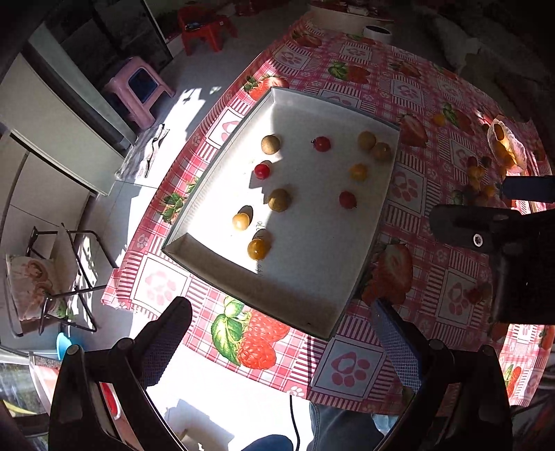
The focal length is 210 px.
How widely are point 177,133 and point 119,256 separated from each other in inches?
29.78

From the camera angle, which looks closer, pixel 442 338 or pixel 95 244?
pixel 442 338

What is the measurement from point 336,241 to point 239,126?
0.20m

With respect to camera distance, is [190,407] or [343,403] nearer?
[343,403]

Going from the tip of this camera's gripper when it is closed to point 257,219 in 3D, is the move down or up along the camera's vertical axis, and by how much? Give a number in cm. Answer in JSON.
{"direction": "up", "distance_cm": 5.5}

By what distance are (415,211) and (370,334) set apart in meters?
0.17

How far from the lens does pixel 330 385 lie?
20.1 centimetres

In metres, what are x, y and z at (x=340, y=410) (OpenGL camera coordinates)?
(0.074, -0.214, -0.191)

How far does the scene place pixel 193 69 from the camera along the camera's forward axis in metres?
1.25

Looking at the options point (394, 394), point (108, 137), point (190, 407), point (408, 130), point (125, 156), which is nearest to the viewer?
point (394, 394)

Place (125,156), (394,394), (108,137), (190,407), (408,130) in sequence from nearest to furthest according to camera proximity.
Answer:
1. (394,394)
2. (408,130)
3. (190,407)
4. (108,137)
5. (125,156)

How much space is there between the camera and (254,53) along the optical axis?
120.7 cm

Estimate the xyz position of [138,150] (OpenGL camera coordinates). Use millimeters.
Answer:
(-885, 545, -1054)

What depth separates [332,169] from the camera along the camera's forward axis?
0.870 ft

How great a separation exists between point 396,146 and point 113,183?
146.6 centimetres

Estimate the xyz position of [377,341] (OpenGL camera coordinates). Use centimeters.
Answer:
(11.4, -12.2, -21.0)

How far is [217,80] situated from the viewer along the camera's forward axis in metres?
1.16

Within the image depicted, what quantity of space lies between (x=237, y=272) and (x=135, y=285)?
0.461ft

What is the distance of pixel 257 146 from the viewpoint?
28.4cm

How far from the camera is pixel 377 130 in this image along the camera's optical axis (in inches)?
10.51

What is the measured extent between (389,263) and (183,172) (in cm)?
28.6

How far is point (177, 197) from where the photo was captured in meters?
0.26

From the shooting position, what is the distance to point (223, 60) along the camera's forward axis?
1237mm

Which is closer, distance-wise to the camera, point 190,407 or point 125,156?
point 190,407

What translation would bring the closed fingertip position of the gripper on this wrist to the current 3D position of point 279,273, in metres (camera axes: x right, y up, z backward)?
(0.000, -0.006, -0.106)

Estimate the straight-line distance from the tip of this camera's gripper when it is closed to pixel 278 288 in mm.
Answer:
105

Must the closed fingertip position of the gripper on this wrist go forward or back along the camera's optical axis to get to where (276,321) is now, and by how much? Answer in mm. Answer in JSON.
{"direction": "forward", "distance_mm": 97}
